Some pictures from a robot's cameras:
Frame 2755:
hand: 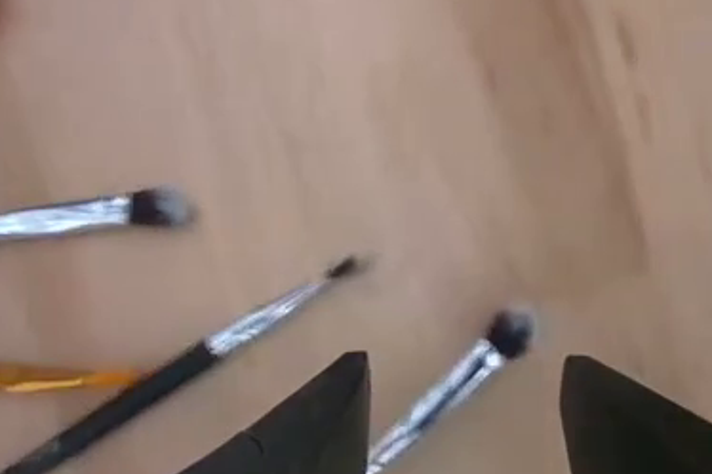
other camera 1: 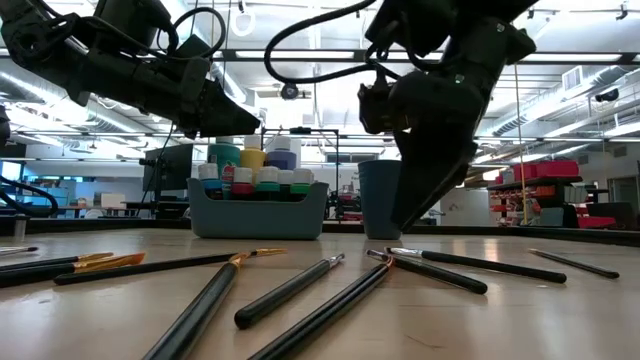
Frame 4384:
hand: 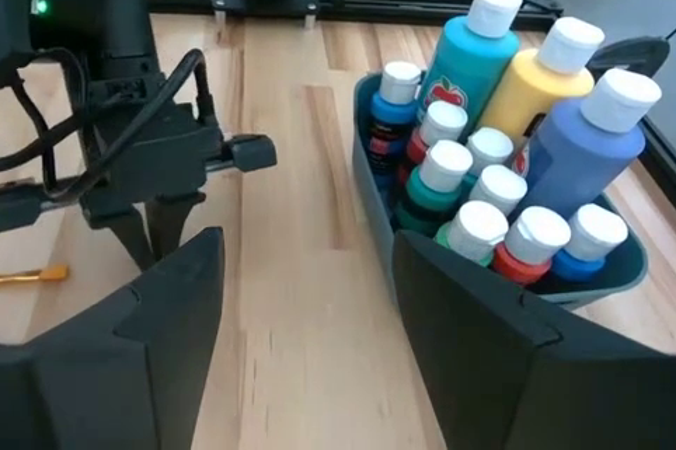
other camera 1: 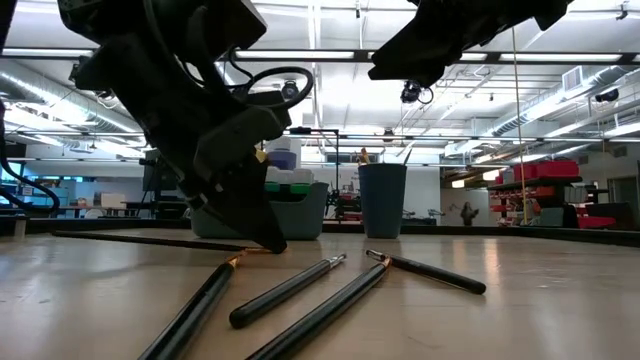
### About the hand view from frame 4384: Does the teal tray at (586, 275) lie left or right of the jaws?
Right

